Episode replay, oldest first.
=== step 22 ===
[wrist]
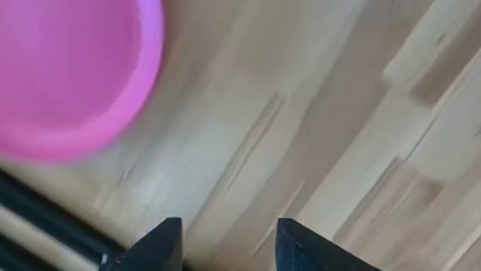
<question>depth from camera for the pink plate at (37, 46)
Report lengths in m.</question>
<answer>0.30 m</answer>
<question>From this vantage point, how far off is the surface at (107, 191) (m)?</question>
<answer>0.32 m</answer>
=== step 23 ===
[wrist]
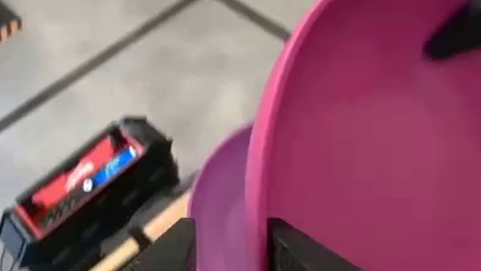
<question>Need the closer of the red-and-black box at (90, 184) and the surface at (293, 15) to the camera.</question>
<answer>The red-and-black box at (90, 184)</answer>
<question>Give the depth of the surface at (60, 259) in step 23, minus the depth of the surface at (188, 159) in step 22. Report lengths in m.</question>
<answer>0.75 m</answer>
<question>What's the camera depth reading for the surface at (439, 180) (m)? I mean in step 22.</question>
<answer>0.31 m</answer>
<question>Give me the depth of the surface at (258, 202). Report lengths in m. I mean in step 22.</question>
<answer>0.31 m</answer>
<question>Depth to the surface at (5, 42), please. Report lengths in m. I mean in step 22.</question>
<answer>0.30 m</answer>
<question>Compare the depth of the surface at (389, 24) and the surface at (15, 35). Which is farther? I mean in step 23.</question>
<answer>The surface at (15, 35)</answer>
